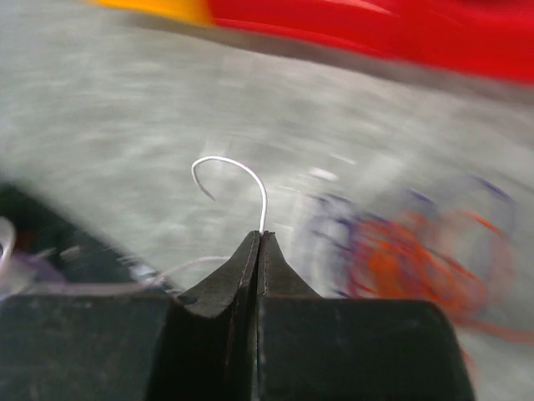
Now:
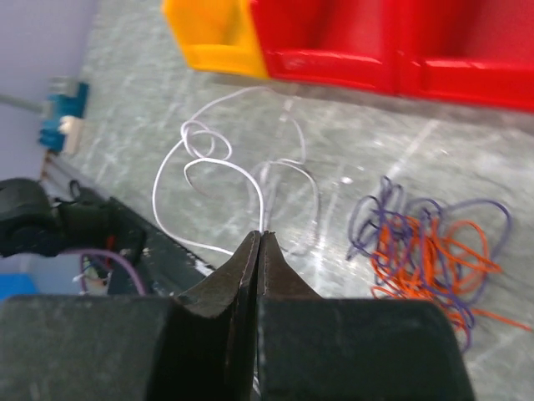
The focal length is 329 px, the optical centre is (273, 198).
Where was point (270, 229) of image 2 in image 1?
[224, 233]
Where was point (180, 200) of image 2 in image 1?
[104, 187]
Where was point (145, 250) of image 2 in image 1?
[67, 249]
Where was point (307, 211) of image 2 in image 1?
[271, 213]
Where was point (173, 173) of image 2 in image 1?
[92, 152]
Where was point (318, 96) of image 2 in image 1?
[282, 54]
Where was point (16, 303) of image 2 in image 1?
on the gripper
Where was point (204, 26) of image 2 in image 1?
out of view
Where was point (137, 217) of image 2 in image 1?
[51, 207]
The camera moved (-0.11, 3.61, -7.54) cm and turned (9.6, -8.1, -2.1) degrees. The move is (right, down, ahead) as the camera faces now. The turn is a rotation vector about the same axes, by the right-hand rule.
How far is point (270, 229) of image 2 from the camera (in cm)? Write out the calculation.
In image 1: (224, 233)
Lens distortion: small
Without the rotation = (224, 233) rotated by (-9.6, 8.1, 2.1) degrees = (268, 289)
Disparity in y = 289 - 229 = 60 px
Pixels from centre = 289 - 198 = 91 px
Depth = (focal length × move down - pixels from centre × move ahead) / disparity = (329 × 3.61 - 91 × (-7.54)) / 60 = (1187.69 - (-686.14)) / 60 = 1873.83 / 60 = 31.2 cm
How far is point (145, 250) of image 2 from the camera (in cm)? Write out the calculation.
In image 1: (67, 249)
Lens distortion: small
Without the rotation = (67, 249) rotated by (-9.6, 8.1, 2.1) degrees = (118, 295)
Disparity in y = 295 - 250 = 45 px
Pixels from centre = 295 - 198 = 97 px
Depth = (focal length × move down - pixels from centre × move ahead) / disparity = (329 × 3.61 - 97 × (-7.54)) / 45 = (1187.69 - (-731.38)) / 45 = 1919.07 / 45 = 42.6 cm
